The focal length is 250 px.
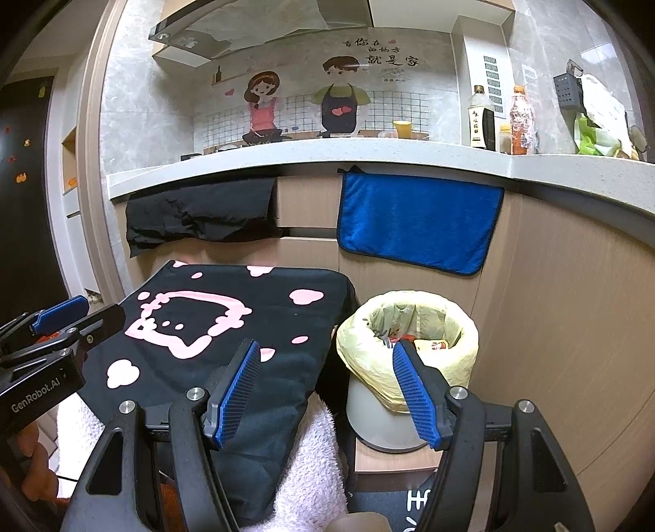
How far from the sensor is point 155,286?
0.606m

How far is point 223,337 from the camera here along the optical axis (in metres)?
0.417

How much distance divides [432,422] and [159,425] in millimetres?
92

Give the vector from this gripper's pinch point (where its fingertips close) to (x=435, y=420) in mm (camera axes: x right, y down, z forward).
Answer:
(34, 10, -62)

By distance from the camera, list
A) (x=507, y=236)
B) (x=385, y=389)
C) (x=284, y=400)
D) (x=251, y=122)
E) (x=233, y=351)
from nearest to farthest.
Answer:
(x=284, y=400) < (x=385, y=389) < (x=233, y=351) < (x=507, y=236) < (x=251, y=122)

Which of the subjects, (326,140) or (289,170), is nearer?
(326,140)

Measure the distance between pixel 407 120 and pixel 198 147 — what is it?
1087 millimetres

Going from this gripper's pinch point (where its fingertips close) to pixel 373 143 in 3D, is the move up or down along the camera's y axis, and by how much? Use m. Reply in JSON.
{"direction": "up", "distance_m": 0.310}

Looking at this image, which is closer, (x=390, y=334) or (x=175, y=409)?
(x=175, y=409)

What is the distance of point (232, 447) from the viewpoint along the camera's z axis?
22.9 cm

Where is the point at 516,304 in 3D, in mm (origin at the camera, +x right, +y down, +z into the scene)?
(401, 58, 420)

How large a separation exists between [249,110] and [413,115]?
2.545ft

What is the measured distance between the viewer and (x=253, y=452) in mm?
225

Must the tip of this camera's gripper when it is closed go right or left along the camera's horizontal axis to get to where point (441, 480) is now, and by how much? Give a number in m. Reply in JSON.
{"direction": "right", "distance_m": 0.029}

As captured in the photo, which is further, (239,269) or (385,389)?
(239,269)

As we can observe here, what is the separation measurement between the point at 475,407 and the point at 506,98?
41.80 inches

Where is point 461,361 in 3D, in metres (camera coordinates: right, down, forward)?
(0.206, 0.129, 0.332)

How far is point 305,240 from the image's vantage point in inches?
24.09

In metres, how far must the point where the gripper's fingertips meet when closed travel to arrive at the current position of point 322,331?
0.305

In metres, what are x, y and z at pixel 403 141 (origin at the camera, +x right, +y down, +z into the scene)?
(0.157, -0.275, 0.444)

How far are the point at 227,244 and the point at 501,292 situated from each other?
2.397ft

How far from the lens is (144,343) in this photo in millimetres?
394

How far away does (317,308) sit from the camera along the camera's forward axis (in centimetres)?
49.0

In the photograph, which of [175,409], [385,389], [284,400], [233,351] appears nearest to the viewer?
[175,409]

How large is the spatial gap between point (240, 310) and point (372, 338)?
27.5cm

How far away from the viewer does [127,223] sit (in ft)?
2.340

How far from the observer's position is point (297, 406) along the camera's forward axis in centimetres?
29.3
